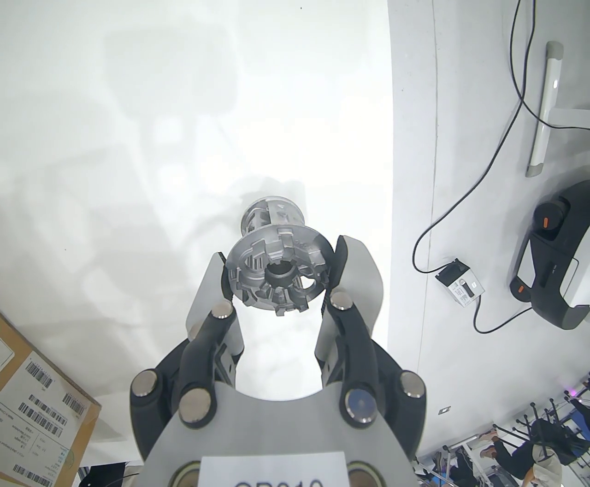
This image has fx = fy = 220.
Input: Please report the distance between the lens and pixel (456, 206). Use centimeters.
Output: Close to 85.2 centimeters.
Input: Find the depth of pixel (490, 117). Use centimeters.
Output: I'd estimate 71.1 centimeters.
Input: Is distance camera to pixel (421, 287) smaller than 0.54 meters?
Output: no
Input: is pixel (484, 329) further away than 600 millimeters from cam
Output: yes
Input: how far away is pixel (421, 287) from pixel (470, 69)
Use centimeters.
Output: Close to 82.3 centimeters.
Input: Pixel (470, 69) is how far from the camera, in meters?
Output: Roughly 0.638 meters.
